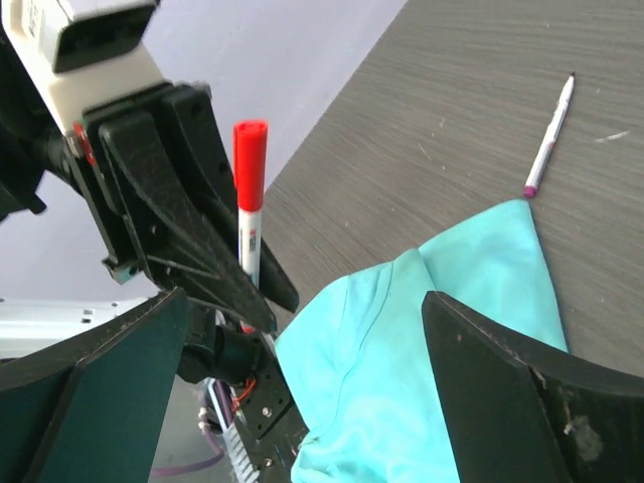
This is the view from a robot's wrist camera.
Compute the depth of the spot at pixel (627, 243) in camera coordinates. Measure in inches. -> around 13.0 inches
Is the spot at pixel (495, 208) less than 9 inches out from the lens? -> no
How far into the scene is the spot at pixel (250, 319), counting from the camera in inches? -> around 8.7 inches
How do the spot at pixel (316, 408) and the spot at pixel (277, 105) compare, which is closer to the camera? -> the spot at pixel (316, 408)
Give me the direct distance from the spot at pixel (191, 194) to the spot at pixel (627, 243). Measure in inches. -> around 12.5 inches
